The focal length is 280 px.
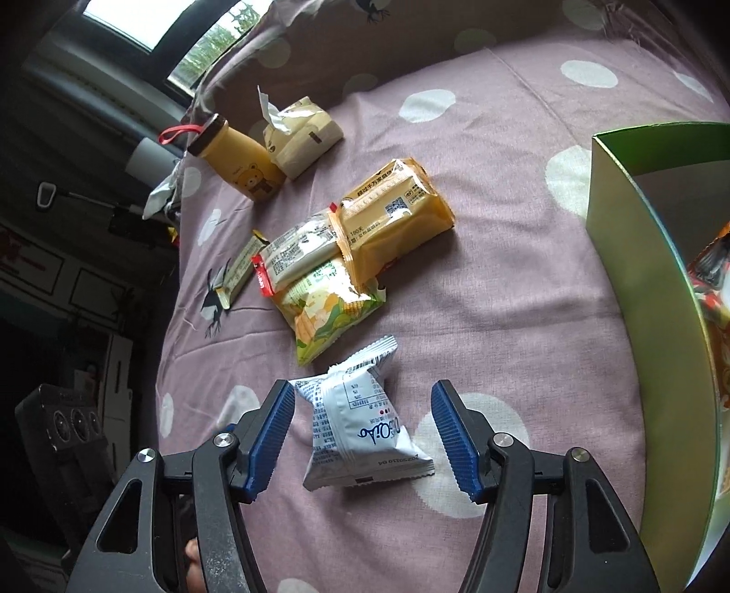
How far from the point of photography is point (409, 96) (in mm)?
258

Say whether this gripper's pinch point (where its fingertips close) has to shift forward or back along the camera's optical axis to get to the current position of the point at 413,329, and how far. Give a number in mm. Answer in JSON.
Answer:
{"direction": "forward", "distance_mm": 44}

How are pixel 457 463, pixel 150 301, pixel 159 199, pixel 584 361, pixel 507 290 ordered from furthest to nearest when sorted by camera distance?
pixel 150 301 > pixel 159 199 > pixel 507 290 > pixel 584 361 > pixel 457 463

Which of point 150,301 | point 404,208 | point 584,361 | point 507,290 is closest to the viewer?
point 584,361

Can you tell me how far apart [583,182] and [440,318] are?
14.1cm

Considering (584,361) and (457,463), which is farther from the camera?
(584,361)

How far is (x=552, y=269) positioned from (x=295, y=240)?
0.649 feet

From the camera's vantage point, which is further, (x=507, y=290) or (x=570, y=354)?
(x=507, y=290)

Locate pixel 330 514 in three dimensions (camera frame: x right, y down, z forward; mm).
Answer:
(-22, 136, 153)

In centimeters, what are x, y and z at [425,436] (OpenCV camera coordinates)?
(3.5, 7.0, 14.5)

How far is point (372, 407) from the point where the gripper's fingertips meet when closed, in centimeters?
1.4

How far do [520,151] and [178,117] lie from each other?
1352 millimetres

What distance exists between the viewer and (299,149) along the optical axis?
11.31 inches

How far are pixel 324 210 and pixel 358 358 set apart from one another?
163 mm

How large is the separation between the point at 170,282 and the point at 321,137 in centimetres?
194.7

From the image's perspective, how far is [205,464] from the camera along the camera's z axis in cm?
6.3

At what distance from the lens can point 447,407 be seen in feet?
0.318

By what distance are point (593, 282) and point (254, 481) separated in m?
0.178

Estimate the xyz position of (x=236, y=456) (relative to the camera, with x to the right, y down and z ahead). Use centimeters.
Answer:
(-3.9, 4.5, 7.3)

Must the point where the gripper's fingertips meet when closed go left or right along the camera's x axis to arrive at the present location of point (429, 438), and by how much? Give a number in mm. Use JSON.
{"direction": "right", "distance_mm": 36}

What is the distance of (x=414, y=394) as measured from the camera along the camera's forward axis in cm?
15.8

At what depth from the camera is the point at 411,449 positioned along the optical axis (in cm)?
13.2

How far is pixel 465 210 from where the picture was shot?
178 mm

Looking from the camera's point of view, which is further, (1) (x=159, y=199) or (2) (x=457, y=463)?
(1) (x=159, y=199)

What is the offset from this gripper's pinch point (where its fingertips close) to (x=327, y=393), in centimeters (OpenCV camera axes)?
(-1.9, 0.5, 1.0)

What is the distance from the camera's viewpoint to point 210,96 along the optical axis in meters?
0.382

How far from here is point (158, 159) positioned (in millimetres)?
743
